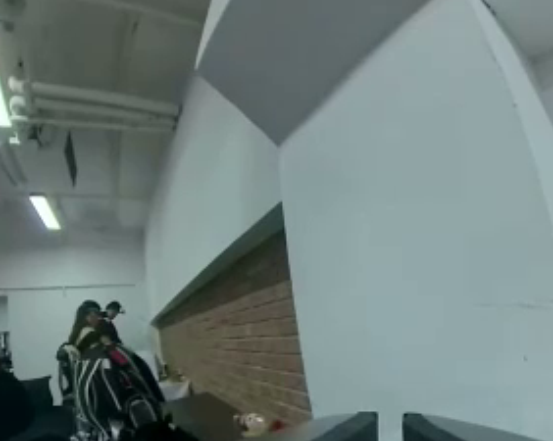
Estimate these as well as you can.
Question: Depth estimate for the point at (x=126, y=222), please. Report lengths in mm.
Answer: 4982 millimetres

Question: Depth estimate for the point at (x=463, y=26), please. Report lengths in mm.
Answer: 234 millimetres

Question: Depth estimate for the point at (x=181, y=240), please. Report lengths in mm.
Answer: 1830 millimetres

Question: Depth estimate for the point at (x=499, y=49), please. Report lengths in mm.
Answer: 207 millimetres

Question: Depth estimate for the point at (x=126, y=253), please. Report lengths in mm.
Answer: 4998 millimetres

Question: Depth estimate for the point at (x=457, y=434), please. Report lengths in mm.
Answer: 67 millimetres

